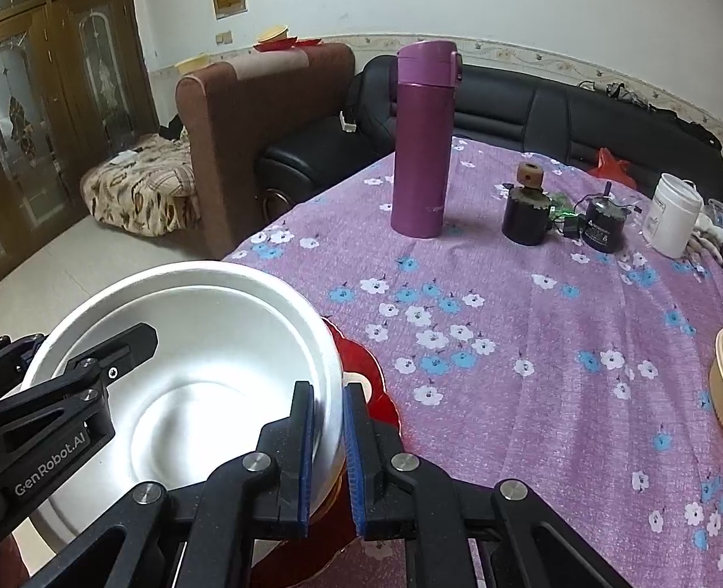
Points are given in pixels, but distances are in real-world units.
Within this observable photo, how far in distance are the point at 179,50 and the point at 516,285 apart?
310.7cm

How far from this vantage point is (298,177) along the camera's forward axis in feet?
4.278

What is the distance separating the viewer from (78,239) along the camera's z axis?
1.988 meters

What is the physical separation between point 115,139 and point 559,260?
3.346 meters

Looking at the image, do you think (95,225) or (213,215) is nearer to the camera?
(213,215)

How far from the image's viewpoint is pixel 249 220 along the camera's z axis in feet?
4.921

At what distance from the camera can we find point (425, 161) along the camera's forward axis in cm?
36.2

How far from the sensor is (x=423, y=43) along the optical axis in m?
0.286

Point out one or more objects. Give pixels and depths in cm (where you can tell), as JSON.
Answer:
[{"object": "tall purple flask", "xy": [420, 143], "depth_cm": 35.1}, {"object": "purple floral tablecloth", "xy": [530, 363], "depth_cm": 27.7}, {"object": "white tub", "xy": [675, 215]}, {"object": "dark jar", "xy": [524, 218], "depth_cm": 39.2}, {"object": "red plate", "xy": [376, 379], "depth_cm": 21.6}]

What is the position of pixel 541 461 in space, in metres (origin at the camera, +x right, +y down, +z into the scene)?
(0.133, 0.118, 0.212)

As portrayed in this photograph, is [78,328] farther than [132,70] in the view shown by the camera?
No

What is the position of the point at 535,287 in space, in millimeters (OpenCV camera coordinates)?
(187, -7, 347)

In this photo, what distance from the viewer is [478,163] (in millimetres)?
598

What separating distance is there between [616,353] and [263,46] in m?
1.640

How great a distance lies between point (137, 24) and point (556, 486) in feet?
12.110

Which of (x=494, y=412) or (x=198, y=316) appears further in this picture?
(x=494, y=412)

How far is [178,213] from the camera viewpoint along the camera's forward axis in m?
1.468

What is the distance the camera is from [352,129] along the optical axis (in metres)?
1.537
